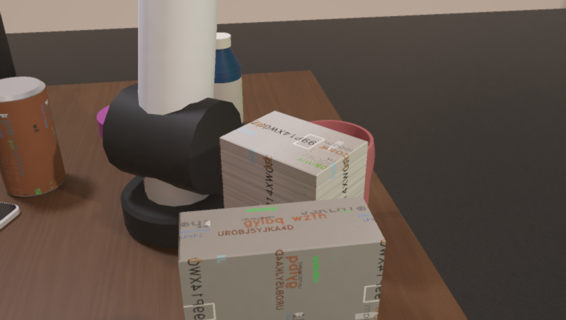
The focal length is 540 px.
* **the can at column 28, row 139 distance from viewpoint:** 23in
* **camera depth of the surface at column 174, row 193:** 20in
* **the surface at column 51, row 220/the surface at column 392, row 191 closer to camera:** the surface at column 51, row 220
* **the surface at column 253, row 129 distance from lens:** 16in
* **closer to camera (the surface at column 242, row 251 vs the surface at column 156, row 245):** the surface at column 242, row 251
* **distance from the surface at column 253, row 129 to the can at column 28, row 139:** 12in
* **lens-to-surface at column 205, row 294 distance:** 10in
